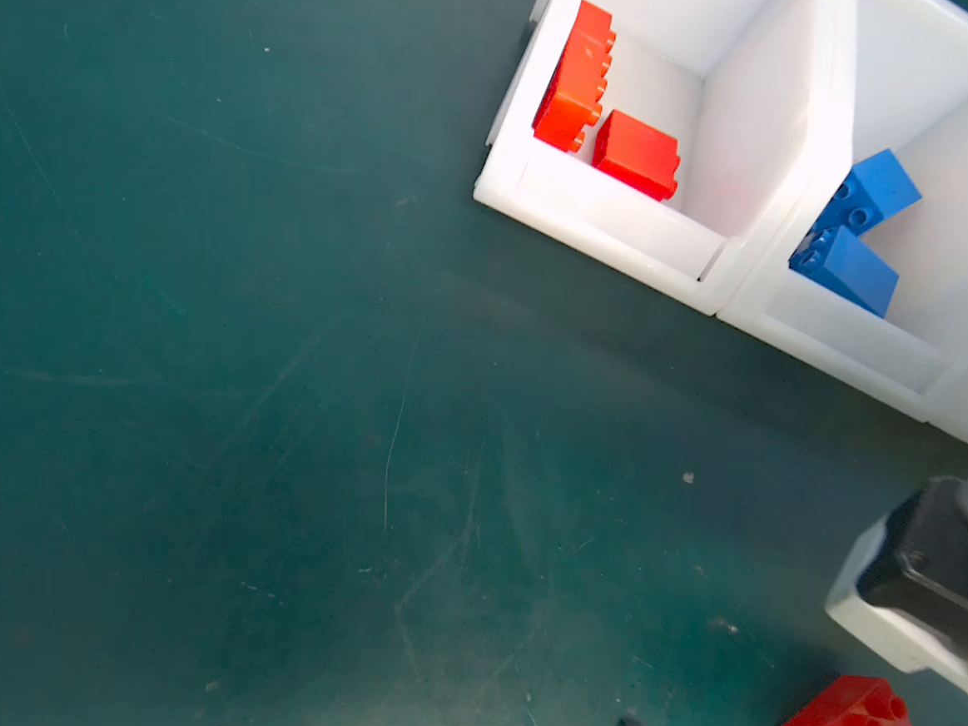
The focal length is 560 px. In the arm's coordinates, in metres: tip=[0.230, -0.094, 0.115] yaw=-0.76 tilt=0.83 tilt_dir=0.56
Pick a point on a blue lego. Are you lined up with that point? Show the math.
Blue lego: pixel (831, 259)
Spot straight below the gripper: (347, 653)
Error right in the image ~ 0.218 m
Error up in the image ~ 0.157 m
Image right, in the arm's axes = (cos(yaw), sin(yaw)) = (cos(-0.76), sin(-0.76)) = (0.725, -0.689)
Image up, in the arm's axes = (-sin(yaw), cos(yaw)) = (0.689, 0.725)
Move = error right * image right + error up * image up = 0.218 * (0.725, -0.689) + 0.157 * (0.689, 0.725) = (0.266, -0.036) m
New position = tip + move = (0.230, -0.094) + (0.266, -0.036) = (0.496, -0.130) m
Length of the move = sqrt(0.266**2 + (-0.036)**2) = 0.268 m
Lined up (within 0.02 m)? 0.268 >= 0.02, so no
